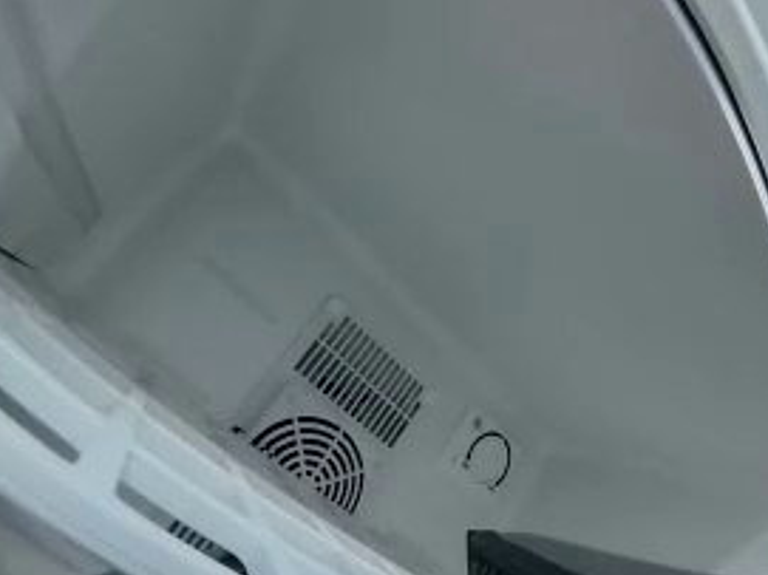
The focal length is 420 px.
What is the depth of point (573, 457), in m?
0.30
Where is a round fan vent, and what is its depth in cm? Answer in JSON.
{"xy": [304, 454], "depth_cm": 22.8}
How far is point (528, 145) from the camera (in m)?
0.13
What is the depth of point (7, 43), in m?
0.06
